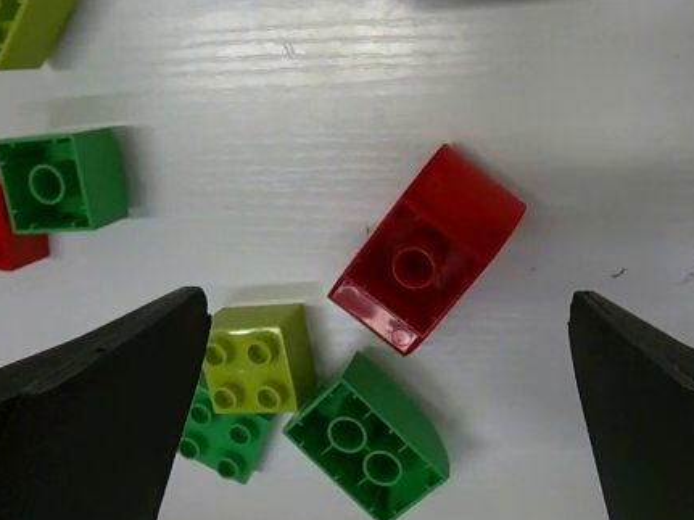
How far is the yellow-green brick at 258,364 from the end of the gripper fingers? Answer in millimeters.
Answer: 74
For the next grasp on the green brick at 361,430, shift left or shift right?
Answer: left
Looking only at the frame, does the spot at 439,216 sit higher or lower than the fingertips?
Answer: higher
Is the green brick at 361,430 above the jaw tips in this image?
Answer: no
